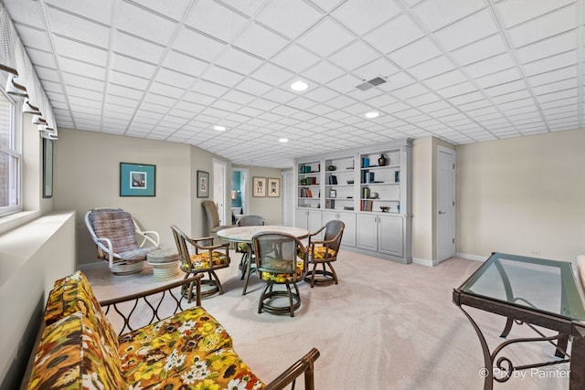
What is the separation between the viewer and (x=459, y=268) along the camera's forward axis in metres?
4.37

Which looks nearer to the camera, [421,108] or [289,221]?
[421,108]

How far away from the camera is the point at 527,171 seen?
14.3 feet

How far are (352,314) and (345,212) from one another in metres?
3.23

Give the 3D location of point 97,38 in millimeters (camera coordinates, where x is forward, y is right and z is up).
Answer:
(1683, -1308, 1047)

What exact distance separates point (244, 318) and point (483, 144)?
17.0ft

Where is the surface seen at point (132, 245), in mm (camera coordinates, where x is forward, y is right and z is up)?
(4082, -2593, -817)

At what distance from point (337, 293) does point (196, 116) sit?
2.94 metres

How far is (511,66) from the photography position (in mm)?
2039

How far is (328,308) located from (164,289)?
1751 millimetres

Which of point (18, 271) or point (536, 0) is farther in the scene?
point (536, 0)

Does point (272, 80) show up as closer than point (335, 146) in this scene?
Yes

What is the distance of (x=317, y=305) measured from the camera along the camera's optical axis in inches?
110

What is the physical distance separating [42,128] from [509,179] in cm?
663

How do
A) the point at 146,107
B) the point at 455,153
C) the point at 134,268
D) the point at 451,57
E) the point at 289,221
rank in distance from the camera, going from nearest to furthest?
the point at 451,57 < the point at 146,107 < the point at 134,268 < the point at 455,153 < the point at 289,221

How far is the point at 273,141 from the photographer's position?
4.88 metres

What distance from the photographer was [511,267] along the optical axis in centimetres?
217

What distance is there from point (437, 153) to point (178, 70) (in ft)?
14.4

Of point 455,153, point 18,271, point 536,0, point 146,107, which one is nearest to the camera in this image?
point 18,271

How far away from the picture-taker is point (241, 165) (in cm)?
876

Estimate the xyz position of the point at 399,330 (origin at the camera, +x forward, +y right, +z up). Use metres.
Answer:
(2.30, 0.99, -1.24)

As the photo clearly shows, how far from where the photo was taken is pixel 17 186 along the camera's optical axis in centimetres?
263

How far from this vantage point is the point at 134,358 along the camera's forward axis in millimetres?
1309
